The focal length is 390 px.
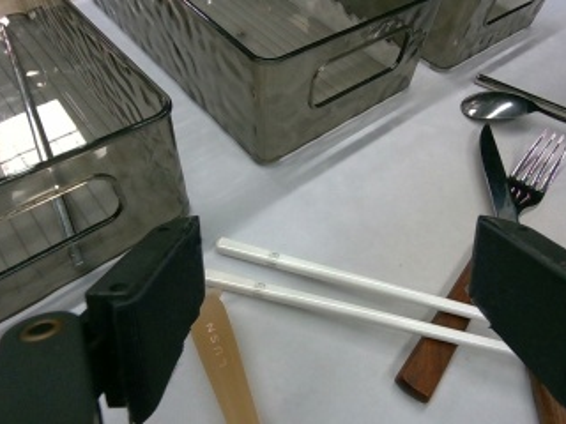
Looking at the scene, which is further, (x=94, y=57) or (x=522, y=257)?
(x=94, y=57)

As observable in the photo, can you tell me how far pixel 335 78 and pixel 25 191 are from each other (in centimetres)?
22.7

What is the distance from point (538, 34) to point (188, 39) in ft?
1.107

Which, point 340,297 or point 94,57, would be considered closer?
point 340,297

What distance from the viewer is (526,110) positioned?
27.4cm

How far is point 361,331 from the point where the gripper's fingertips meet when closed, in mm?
93

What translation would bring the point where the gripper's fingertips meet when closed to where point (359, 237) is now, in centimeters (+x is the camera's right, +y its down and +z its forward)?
(2.8, 0.7, 10.6)

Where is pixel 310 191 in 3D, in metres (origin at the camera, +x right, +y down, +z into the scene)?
(0.017, -0.012, 0.236)

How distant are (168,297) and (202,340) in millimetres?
100

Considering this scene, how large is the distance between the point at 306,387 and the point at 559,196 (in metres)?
0.206

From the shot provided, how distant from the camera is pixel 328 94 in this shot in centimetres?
28.7

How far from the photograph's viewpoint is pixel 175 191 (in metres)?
0.200

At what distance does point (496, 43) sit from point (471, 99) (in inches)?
3.72

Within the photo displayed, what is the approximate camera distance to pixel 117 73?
198 mm

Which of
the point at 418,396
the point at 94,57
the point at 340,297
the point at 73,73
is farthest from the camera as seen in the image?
the point at 73,73

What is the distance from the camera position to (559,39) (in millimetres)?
355

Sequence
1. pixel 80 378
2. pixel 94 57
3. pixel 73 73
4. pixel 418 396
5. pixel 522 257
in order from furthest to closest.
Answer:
1. pixel 73 73
2. pixel 94 57
3. pixel 418 396
4. pixel 522 257
5. pixel 80 378

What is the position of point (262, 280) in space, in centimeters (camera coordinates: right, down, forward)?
(-1.0, 3.6, 20.2)

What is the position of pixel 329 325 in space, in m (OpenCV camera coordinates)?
(0.024, 0.056, 0.188)

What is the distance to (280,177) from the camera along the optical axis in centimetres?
24.2

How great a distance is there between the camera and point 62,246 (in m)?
0.174

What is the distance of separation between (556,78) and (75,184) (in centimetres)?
37.3

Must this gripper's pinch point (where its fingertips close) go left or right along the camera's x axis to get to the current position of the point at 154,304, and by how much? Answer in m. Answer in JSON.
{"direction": "left", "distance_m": 0.040}

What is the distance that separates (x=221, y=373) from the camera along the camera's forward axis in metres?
0.163

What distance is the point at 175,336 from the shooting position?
0.081m

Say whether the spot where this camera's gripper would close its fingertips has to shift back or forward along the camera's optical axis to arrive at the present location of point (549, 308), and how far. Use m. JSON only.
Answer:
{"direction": "back", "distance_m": 0.042}

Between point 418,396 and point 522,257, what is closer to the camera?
point 522,257
